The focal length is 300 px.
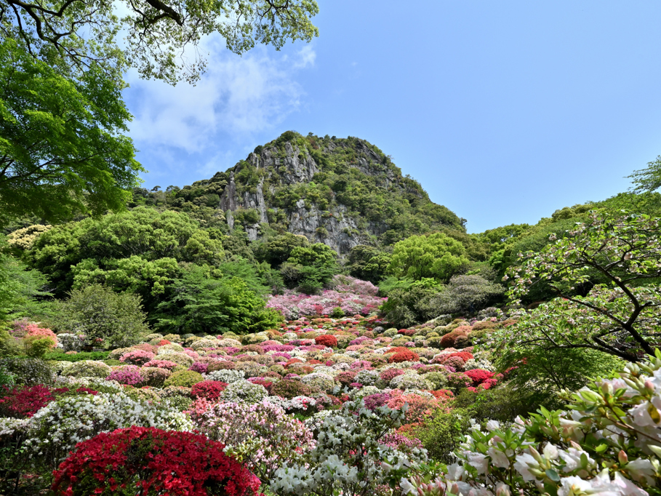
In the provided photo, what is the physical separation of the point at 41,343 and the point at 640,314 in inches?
617

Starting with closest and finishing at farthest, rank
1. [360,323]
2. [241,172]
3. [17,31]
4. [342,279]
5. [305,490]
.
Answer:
[305,490] < [17,31] < [360,323] < [342,279] < [241,172]

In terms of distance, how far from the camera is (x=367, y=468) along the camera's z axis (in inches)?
90.5

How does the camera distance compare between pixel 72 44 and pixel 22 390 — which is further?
pixel 72 44

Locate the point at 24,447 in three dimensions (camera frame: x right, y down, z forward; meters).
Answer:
(-3.84, 2.50, 3.65)

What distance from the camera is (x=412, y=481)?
1346mm

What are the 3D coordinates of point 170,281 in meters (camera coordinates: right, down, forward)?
(-11.49, 2.37, 21.25)

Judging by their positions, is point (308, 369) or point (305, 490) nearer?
point (305, 490)

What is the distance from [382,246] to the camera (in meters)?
48.2

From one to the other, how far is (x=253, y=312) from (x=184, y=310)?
448cm

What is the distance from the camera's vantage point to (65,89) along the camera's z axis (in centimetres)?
603

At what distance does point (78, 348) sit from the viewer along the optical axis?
12850 mm

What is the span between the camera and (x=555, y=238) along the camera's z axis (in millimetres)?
3871

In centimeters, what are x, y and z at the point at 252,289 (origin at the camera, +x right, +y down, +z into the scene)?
(-622, 327, 2380)

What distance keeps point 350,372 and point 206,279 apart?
14196 millimetres

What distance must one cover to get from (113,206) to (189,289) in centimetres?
1236

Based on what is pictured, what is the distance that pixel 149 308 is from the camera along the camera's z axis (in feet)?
66.0

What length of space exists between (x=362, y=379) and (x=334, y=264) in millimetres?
25466

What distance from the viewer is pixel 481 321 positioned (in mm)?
14590

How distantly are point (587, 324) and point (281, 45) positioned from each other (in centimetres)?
850

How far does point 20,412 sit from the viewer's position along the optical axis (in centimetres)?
437

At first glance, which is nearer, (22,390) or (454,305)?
(22,390)

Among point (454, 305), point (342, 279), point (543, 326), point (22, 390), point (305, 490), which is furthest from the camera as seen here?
point (342, 279)
